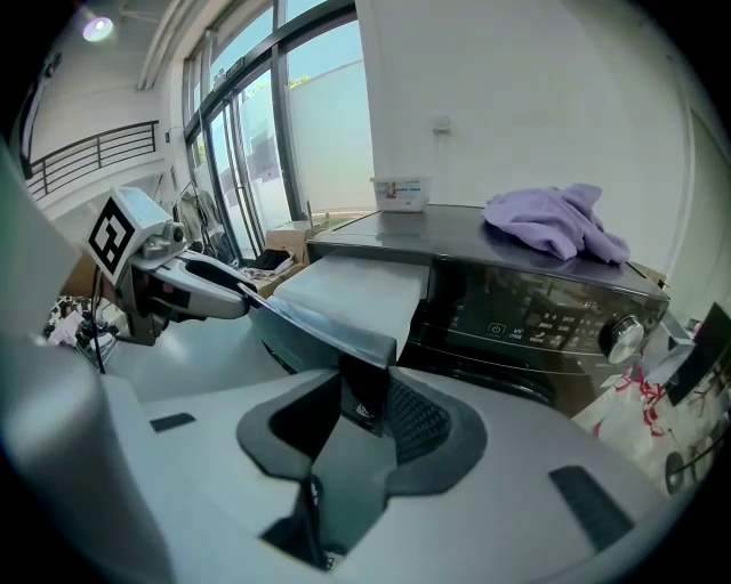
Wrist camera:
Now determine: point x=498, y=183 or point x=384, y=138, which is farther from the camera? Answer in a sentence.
The more distant is point x=384, y=138.
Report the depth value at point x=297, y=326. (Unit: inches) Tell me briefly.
Roughly 5.1 inches from the viewpoint.
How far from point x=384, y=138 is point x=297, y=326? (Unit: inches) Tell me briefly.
41.0 inches or so.
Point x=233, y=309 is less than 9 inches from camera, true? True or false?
true
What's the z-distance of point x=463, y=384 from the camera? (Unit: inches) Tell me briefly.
2.8 inches or so.
